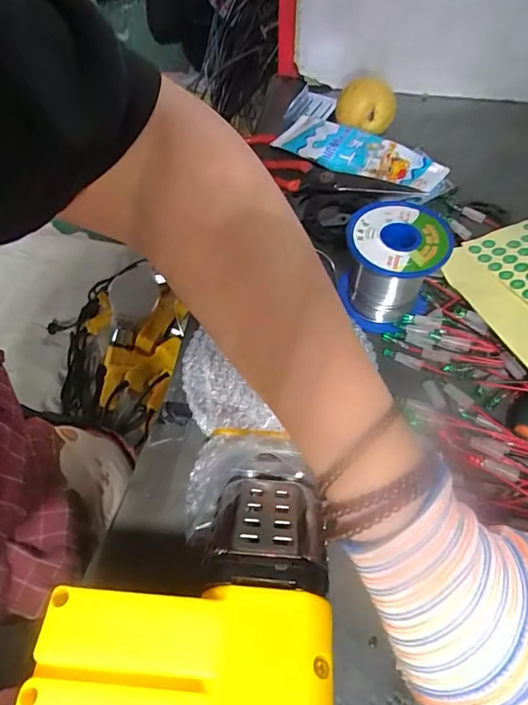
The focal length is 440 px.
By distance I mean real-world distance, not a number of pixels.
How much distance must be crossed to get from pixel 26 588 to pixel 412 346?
29.6 cm

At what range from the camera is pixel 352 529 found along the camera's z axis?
0.527 ft

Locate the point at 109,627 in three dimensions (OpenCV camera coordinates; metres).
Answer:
(-0.061, 0.109, 0.177)

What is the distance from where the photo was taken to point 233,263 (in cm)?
18.5

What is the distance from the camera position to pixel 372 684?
21.1cm

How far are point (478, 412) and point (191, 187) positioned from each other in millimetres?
219

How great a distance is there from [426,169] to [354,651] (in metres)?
0.368

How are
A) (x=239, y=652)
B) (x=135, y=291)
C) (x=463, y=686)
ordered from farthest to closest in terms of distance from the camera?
(x=135, y=291) → (x=239, y=652) → (x=463, y=686)

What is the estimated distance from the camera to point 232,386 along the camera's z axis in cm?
27.1

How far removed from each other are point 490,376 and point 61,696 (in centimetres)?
27.9

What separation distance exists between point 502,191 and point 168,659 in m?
0.515

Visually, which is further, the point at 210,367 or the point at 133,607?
the point at 210,367

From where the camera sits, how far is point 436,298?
322mm

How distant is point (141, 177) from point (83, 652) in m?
0.191

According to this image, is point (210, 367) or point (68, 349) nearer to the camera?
point (210, 367)

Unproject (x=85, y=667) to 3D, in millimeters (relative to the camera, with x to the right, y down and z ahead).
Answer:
(-68, 119, 169)

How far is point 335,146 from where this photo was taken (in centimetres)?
40.3

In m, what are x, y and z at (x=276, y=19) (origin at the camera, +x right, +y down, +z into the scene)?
(0.014, -0.372, 0.497)

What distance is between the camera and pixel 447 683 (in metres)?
0.153

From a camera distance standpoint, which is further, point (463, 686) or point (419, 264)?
point (419, 264)

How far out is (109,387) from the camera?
106.1cm

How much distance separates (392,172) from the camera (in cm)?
39.7

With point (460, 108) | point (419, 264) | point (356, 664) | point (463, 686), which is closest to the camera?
point (463, 686)
